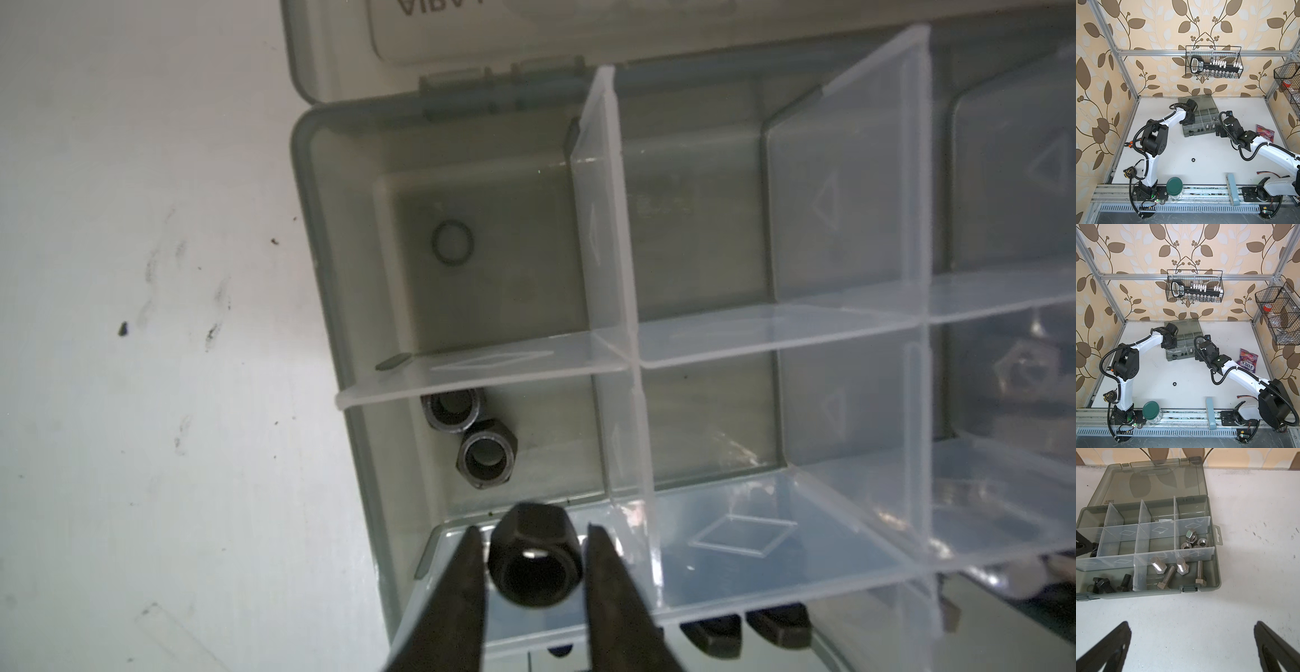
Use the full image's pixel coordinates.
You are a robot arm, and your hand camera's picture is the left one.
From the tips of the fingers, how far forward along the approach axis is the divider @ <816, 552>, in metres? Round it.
0.01

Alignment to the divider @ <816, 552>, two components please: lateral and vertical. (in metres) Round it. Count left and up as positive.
-0.08, -0.02

